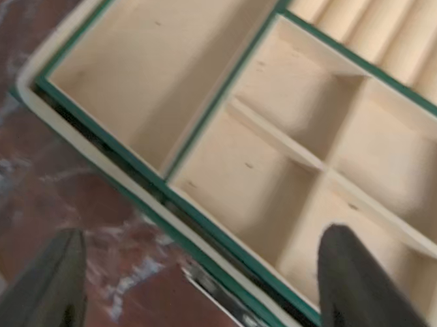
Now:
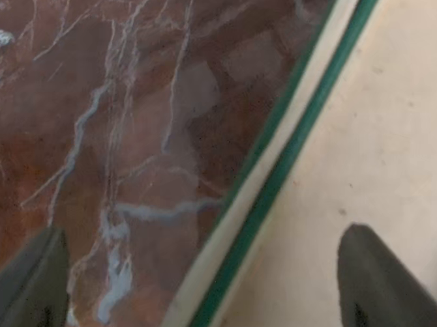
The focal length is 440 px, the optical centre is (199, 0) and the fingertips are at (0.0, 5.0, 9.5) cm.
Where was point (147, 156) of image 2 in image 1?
[49, 27]
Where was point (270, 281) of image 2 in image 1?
[112, 46]
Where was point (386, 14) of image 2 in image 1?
out of view
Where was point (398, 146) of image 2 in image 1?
out of view
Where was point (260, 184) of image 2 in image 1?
out of view
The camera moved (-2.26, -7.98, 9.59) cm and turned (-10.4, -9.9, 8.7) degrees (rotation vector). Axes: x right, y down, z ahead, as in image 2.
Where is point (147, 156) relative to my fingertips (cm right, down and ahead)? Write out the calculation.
Same point in image 1: (49, 27)
Lens distortion: small
Corrected for the turn = (49, 27) rotated by (10.4, 9.9, -8.7) degrees = (129, -37)
Parallax in y = -37 - 156 = -193 px
Pixels from centre = -37 - 0 = -37 px
Depth = (focal length * move down - pixels from centre * move ahead) / parallax = (440 * (-7.98) - (-37) * 9.59) / (-193) = (-3511.2 - (-354.83)) / (-193) = -3156.37 / (-193) = 16.4 cm
Right of the camera ~ -1.9 cm
Down from the camera ~ 5.4 cm
From the fingertips = (right, down, depth) - fingertips = (-1.9, 5.4, 16.4) - (0.0, 5.0, 9.5) = (-1.9, 0.4, 6.9) cm
Is that point where the fingertips would close? no
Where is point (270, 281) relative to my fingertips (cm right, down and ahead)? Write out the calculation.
Same point in image 1: (112, 46)
Lens distortion: small
Corrected for the turn = (112, 46) rotated by (10.4, 9.9, -8.7) degrees = (191, -27)
Parallax in y = -27 - 281 = -308 px
Pixels from centre = -27 - 0 = -27 px
Depth = (focal length * move down - pixels from centre * move ahead) / parallax = (440 * (-7.98) - (-27) * 9.59) / (-308) = (-3511.2 - (-258.93)) / (-308) = -3252.27 / (-308) = 10.6 cm
Right of the camera ~ 1.7 cm
Down from the camera ~ 6.3 cm
From the fingertips = (right, down, depth) - fingertips = (1.7, 6.3, 10.6) - (0.0, 5.0, 9.5) = (1.7, 1.3, 1.1) cm
Is that point where the fingertips would close? maybe
